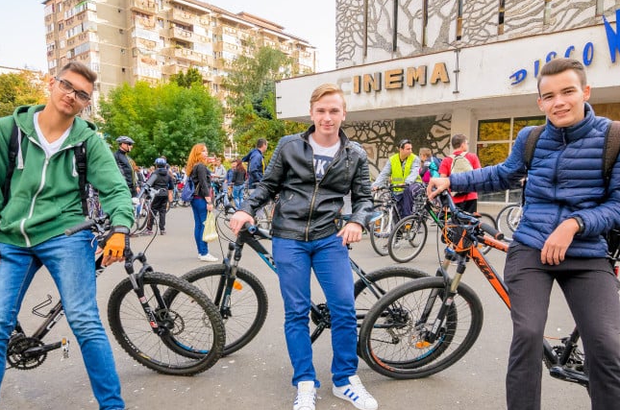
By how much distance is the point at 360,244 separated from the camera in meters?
9.38

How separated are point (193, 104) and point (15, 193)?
37446 millimetres

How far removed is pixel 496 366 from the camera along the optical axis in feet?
11.3

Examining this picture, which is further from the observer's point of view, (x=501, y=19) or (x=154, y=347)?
(x=501, y=19)

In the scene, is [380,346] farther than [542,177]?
Yes

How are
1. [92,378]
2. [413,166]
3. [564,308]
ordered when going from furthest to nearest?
[413,166] → [564,308] → [92,378]

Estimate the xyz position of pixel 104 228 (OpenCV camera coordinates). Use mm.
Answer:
(-1300, 152, 2901)

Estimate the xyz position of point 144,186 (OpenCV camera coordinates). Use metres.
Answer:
(-3.95, -0.41, 11.06)

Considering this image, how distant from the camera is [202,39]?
67.2m

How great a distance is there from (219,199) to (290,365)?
31.6ft

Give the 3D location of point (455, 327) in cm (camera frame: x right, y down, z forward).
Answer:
(101, 86, 311)

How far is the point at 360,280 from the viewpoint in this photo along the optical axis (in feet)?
11.0

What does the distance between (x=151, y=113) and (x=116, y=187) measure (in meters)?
38.3

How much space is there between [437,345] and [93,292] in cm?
227

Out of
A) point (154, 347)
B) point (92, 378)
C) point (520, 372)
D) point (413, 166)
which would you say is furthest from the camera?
point (413, 166)

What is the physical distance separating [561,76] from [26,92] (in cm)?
4904

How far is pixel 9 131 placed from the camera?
8.21ft

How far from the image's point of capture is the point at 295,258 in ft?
9.36

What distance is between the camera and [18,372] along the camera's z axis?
10.9ft

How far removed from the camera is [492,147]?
1741cm

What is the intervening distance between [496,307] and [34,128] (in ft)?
14.9

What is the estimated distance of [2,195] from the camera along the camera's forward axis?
2.53 meters

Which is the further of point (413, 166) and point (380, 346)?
point (413, 166)
